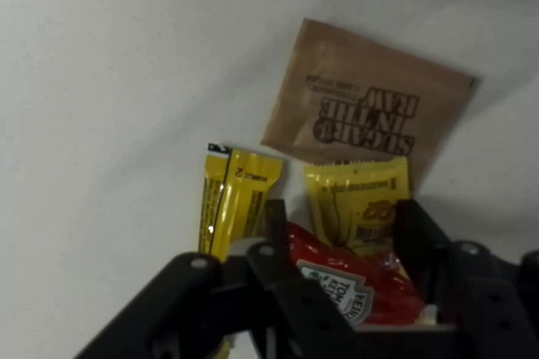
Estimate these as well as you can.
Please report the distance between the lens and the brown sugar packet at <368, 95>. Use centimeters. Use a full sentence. The brown sugar packet at <368, 95> has a depth from the camera of 16.2 cm.
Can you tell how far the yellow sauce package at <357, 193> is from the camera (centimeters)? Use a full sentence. The camera is separated from the yellow sauce package at <357, 193> by 17.2 cm.
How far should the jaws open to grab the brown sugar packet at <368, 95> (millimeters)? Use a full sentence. Width-wise, the brown sugar packet at <368, 95> comes in at 43 mm.
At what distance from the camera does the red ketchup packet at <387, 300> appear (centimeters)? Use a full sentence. The z-distance from the camera to the red ketchup packet at <387, 300> is 18.0 cm.
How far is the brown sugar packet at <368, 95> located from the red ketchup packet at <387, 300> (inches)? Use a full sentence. Between the brown sugar packet at <368, 95> and the red ketchup packet at <387, 300>, the distance is 3.2 in.
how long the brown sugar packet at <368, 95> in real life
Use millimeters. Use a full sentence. The real-world length of the brown sugar packet at <368, 95> comes to approximately 64 mm.
